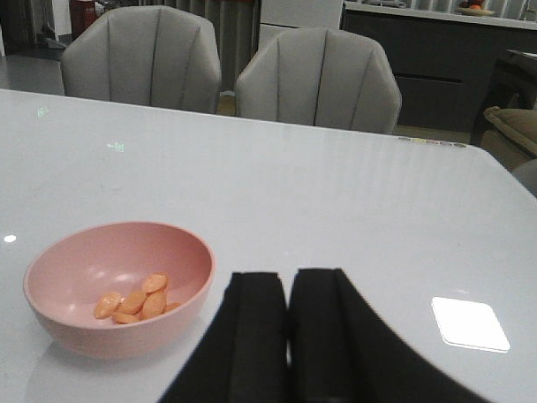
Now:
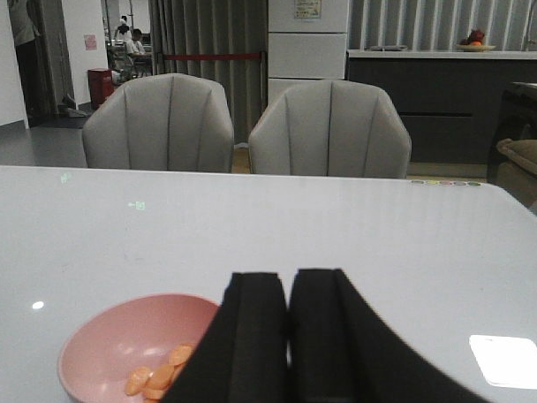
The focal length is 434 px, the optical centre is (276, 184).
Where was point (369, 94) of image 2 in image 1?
[364, 46]
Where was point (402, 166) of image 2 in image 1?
[390, 122]
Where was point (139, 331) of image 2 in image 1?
[111, 257]
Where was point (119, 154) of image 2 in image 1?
[99, 86]
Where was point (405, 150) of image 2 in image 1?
[395, 107]
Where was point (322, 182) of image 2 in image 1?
[309, 130]
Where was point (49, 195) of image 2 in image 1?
[22, 119]
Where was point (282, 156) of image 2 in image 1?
[269, 102]
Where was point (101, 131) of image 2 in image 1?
[81, 60]
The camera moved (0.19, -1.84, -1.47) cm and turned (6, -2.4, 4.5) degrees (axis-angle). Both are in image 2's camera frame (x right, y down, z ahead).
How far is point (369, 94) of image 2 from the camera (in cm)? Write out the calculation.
In image 1: (364, 46)
Lens distortion: small
Corrected for the turn = (364, 46) rotated by (-6, 2.4, -4.5) degrees = (371, 87)
Shift in y = 87 - 94 = -7 px, too small to triangulate
Estimated depth ≈ 137.9 cm
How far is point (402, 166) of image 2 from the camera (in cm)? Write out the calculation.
In image 1: (390, 122)
Lens distortion: small
Corrected for the turn = (390, 122) rotated by (-6, 2.4, -4.5) degrees = (405, 158)
Shift in y = 158 - 166 = -8 px, too small to triangulate
Estimated depth ≈ 127.6 cm
